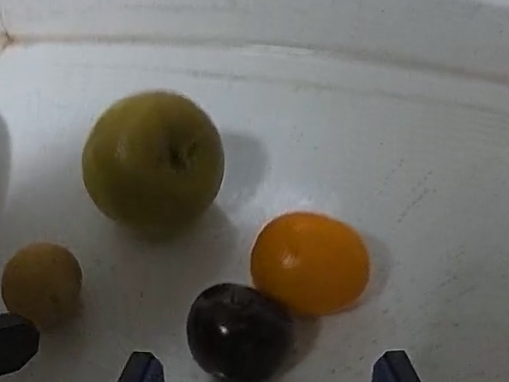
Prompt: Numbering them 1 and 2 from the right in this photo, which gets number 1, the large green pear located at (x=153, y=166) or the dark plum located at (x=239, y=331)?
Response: the dark plum

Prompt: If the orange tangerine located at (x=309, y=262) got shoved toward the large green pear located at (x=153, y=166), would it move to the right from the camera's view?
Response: no

